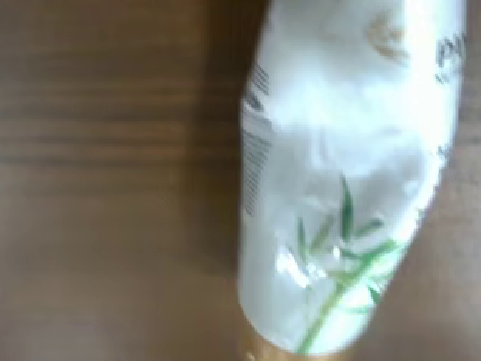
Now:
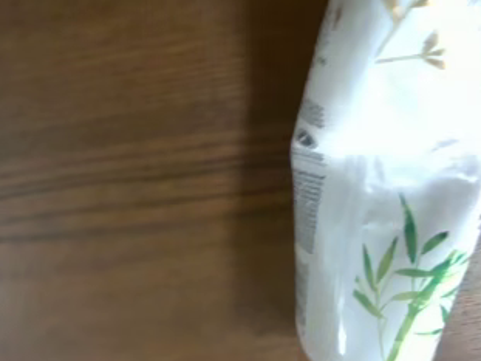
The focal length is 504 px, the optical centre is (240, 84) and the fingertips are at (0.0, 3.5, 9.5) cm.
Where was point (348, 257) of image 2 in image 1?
[286, 226]
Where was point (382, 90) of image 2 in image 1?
[326, 67]
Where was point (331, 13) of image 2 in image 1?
out of view
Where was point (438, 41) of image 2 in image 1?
[385, 25]
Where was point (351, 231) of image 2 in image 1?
[291, 201]
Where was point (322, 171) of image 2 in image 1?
[269, 137]
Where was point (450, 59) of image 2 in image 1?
[397, 47]
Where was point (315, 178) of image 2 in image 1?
[261, 143]
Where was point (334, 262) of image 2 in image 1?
[273, 228]
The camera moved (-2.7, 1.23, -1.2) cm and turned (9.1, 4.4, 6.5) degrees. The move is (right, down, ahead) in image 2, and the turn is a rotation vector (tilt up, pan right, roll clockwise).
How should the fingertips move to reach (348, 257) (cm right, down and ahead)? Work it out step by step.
Match in image 1: (286, 226)
Lens distortion: small
Corrected for the turn = (286, 226) rotated by (-9.1, -4.4, -6.5) degrees = (270, 312)
Parallax in x = 270 − 348 = -78 px
Pixels from centre = 270 − 240 = 30 px
Depth = (focal length × move right − pixels from centre × move ahead) ÷ parallax = (504 × (-2.7) − 30 × (-1.2)) ÷ (-78) = (-1360.8 − (-36)) ÷ (-78) = -1324.8 ÷ (-78) = 17.0 cm
Right of the camera = (x − centre x) × depth ÷ focal length = (348 − 240) × 17.0 ÷ 504 = 3.6 cm
Down from the camera = (y − centre y) × depth ÷ focal length = (257 − 84) × 17.0 ÷ 504 = 5.8 cm
Offset = (right, down, depth) − fingertips = (3.6, 5.8, 17.0) − (0.0, 3.5, 9.5) = (3.6, 2.3, 7.5) cm
Would closing now pinch that exact spot? no
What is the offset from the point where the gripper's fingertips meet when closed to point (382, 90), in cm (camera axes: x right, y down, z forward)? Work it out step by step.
Match in image 1: (326, 67)
Lens distortion: small
Corrected for the turn = (326, 67) rotated by (-9.1, -4.4, -6.5) degrees = (289, 140)
Parallax in x = 289 − 382 = -93 px
Pixels from centre = 289 − 240 = 49 px
Depth = (focal length × move right − pixels from centre × move ahead) ÷ parallax = (504 × (-2.7) − 49 × (-1.2)) ÷ (-93) = (-1360.8 − (-58.8)) ÷ (-93) = -1302 ÷ (-93) = 14.0 cm
Right of the camera = (x − centre x) × depth ÷ focal length = (382 − 240) × 14.0 ÷ 504 = 3.9 cm
Down from the camera = (y − centre y) × depth ÷ focal length = (90 − 84) × 14.0 ÷ 504 = 0.2 cm
Offset = (right, down, depth) − fingertips = (3.9, 0.2, 14.0) − (0.0, 3.5, 9.5) = (3.9, -3.3, 4.5) cm
Would closing now pinch that exact spot? no
